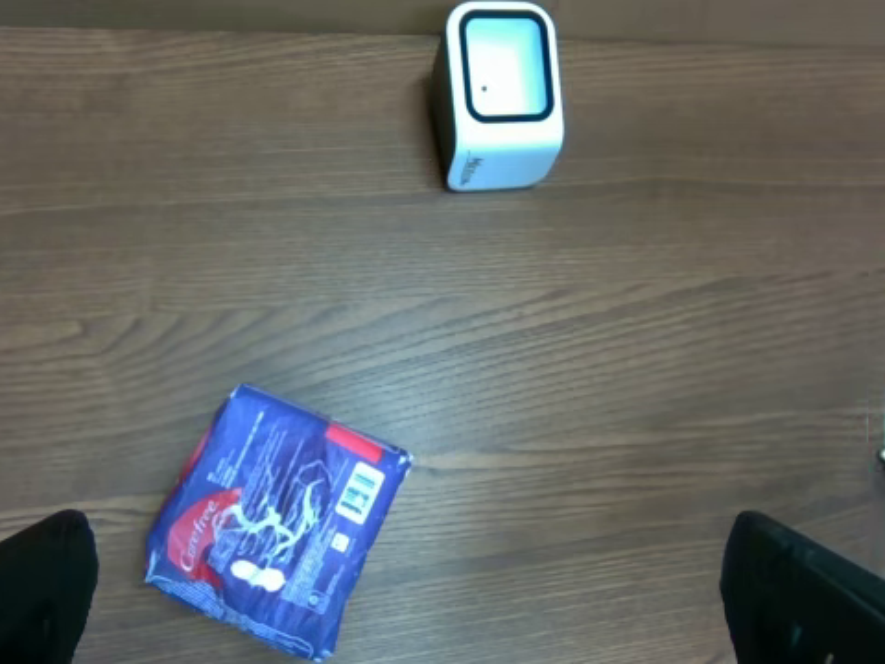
Working rightmost-first in the camera view, which should be grasped before the other, the purple packet near column 275, row 508 or the white barcode scanner?

The white barcode scanner.

After rotating the image 180 degrees, would the purple packet near column 275, row 508 be shown higher than the white barcode scanner?

Yes.

Always grabbing the leftmost remaining item in view, which of the purple packet near column 275, row 508 or the white barcode scanner gets picked second?

The white barcode scanner.

Scrolling through this picture from its upper end, which of the purple packet near column 275, row 508 or the white barcode scanner do you come across first?

The white barcode scanner.

